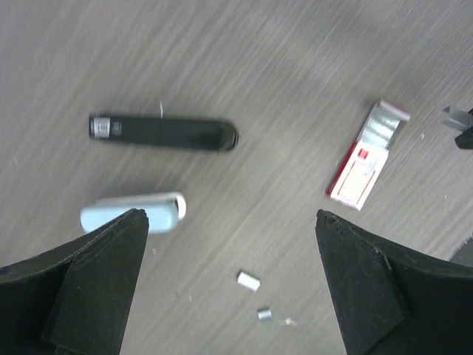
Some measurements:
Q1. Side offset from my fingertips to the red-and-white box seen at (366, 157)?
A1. right: 14.6 cm

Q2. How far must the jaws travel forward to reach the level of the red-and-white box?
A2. 13.7 cm

